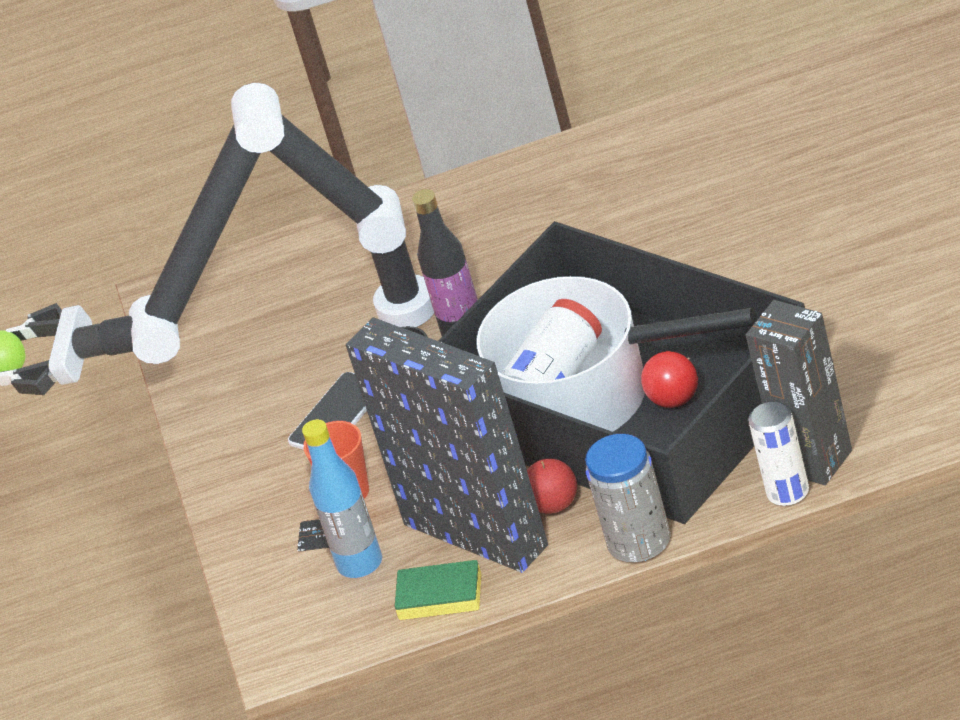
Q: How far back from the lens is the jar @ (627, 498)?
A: 4.9 m
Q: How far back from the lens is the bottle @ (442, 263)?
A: 5.3 m
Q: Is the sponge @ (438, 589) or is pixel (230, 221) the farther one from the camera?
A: pixel (230, 221)
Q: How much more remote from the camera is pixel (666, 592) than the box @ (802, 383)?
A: 1.3 m
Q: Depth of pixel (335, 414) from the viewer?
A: 5.3 m
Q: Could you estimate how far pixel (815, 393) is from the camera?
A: 4.9 m
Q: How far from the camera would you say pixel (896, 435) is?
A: 5.0 m
